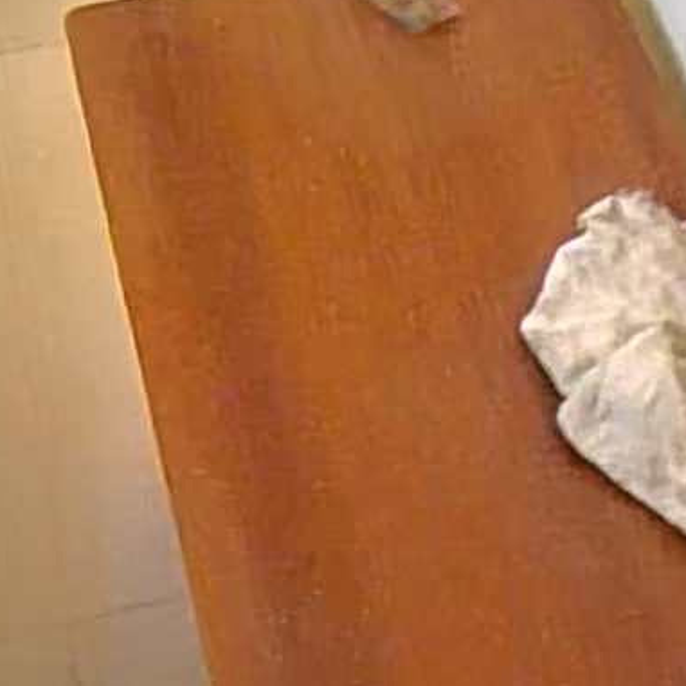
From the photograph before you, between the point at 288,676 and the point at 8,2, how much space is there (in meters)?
1.216

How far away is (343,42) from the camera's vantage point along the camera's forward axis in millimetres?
949

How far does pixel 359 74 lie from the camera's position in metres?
0.949

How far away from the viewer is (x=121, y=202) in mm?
901

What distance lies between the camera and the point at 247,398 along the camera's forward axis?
89.6 cm

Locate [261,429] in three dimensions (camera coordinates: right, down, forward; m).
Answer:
(-0.053, 0.056, 0.895)

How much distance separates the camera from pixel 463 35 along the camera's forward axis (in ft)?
3.138

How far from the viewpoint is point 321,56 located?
94.8 centimetres

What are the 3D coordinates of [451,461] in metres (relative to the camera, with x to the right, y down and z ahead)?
(0.069, 0.076, 0.886)

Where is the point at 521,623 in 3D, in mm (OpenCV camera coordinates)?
(111, 176, 872)

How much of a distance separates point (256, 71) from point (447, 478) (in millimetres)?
307

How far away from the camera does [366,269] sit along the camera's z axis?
0.903 metres

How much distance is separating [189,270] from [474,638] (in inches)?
11.74

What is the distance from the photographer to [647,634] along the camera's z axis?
0.846m

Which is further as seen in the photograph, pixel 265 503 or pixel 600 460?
pixel 265 503

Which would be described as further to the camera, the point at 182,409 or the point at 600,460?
the point at 182,409

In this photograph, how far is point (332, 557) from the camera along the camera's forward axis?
0.893 m

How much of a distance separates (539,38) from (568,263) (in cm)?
18.5

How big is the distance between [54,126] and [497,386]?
1.115m

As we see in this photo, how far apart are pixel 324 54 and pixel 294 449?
27.5cm
